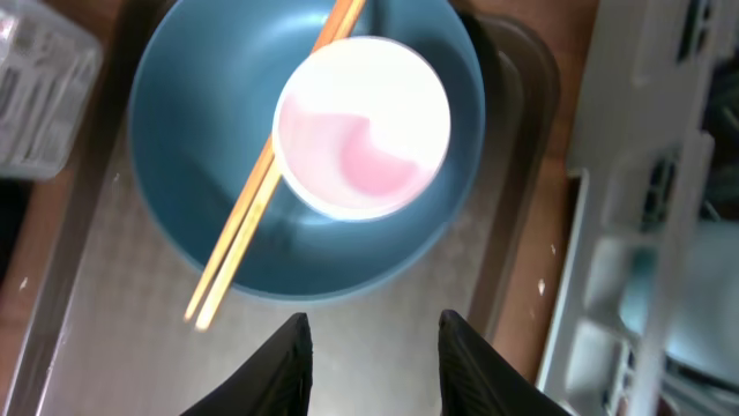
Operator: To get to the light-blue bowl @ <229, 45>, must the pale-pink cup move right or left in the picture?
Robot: Left
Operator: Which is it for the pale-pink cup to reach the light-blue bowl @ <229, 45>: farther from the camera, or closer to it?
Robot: Farther
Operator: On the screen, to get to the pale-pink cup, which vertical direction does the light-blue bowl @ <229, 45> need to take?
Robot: Down
